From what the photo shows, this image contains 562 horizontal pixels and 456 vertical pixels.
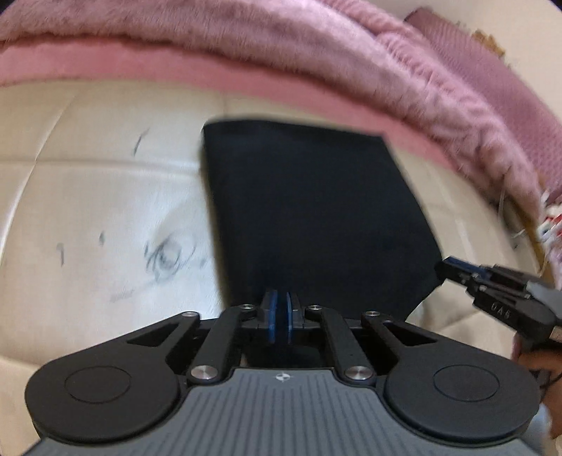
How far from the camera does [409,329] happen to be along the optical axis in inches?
3.13

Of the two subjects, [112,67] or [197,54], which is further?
[197,54]

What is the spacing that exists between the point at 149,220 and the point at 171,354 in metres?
0.142

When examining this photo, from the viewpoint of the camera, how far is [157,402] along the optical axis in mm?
46

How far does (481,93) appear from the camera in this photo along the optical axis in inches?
41.67

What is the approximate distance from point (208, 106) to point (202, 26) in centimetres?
13.9

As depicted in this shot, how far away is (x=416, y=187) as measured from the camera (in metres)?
0.384

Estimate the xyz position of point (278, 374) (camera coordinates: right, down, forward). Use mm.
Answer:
(-1, 36, 61)

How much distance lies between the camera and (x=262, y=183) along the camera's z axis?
0.219 metres

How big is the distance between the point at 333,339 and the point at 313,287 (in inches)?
4.41

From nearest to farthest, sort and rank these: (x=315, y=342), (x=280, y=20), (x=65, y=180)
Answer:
1. (x=315, y=342)
2. (x=65, y=180)
3. (x=280, y=20)

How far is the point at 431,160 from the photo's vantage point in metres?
0.500

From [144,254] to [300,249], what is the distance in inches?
4.62

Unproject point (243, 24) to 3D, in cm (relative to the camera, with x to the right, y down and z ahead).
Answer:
(-5.7, -30.7, 28.6)

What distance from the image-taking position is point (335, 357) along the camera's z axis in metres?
0.067

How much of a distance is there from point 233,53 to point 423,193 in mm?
374

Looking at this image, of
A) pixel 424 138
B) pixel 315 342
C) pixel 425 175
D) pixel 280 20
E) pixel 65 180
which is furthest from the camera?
pixel 424 138

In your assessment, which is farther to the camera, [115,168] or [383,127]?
[383,127]

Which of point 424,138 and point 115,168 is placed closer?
point 115,168

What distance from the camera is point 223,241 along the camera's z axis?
196mm

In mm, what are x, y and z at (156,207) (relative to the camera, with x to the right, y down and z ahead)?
(-100, -21, 190)

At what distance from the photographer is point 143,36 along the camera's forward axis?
0.817 feet

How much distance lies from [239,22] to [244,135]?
0.719 feet
